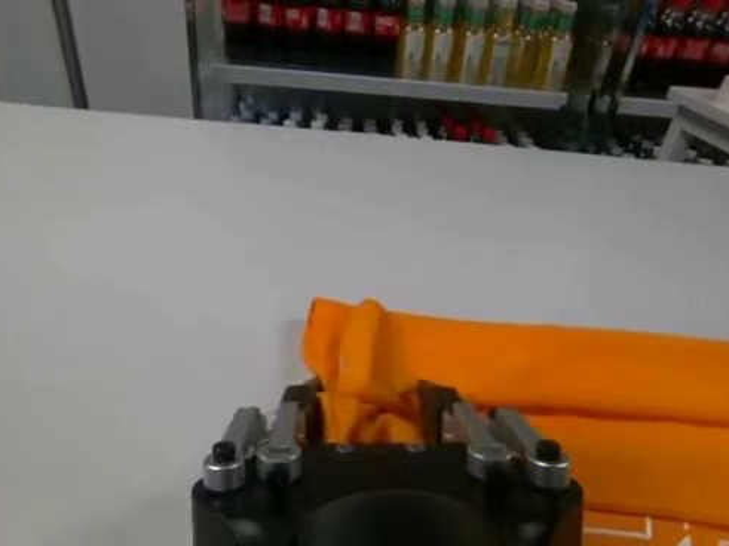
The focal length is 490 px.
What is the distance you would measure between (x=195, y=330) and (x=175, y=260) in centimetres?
7.8

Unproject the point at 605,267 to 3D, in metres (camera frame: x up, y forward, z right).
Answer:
(0.004, 0.382, 0.183)

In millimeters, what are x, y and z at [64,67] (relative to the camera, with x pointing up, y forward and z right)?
(755, 1744, -1103)

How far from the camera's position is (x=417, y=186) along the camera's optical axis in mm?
481

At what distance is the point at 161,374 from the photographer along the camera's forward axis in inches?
9.65

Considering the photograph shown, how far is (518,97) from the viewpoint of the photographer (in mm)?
1254

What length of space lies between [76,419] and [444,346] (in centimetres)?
18.6

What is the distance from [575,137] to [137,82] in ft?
4.975

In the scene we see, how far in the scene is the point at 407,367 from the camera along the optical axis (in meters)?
0.274

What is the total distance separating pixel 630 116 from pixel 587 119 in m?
0.320

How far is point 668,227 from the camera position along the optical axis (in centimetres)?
45.5

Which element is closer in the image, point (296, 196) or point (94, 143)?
point (296, 196)

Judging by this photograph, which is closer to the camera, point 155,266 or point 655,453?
point 655,453

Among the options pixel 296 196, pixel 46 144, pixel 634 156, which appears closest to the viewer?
pixel 296 196

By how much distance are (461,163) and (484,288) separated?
0.239 meters

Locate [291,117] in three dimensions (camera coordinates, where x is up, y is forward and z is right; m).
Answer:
(0.423, 1.336, -0.200)

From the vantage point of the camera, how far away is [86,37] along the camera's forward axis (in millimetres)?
1696

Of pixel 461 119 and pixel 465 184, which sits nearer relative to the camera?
pixel 465 184

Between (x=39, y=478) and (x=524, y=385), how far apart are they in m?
0.229

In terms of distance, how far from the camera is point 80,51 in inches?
67.66

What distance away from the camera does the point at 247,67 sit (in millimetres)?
1189

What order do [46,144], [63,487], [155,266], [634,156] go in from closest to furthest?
[63,487]
[155,266]
[46,144]
[634,156]

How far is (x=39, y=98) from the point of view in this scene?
1799 mm
